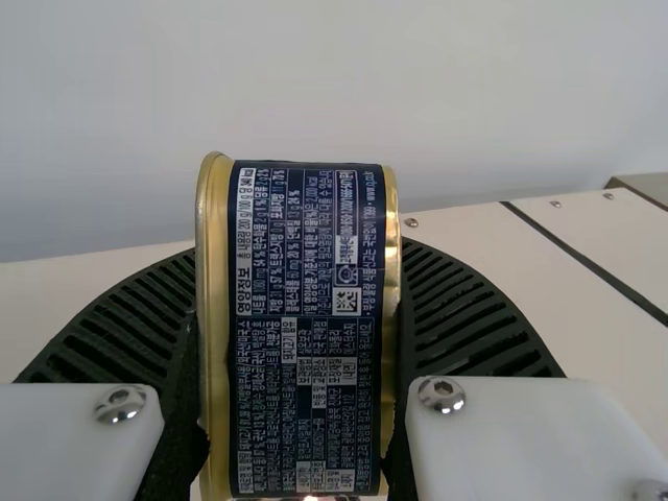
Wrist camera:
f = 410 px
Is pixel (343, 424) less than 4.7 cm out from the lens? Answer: No.
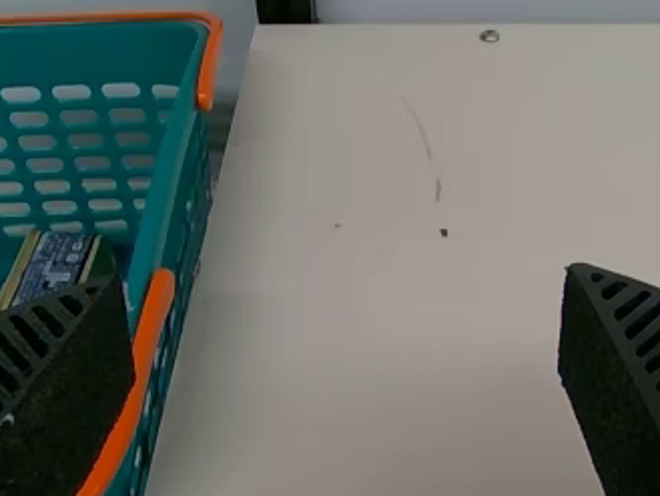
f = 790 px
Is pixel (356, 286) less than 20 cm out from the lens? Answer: No.
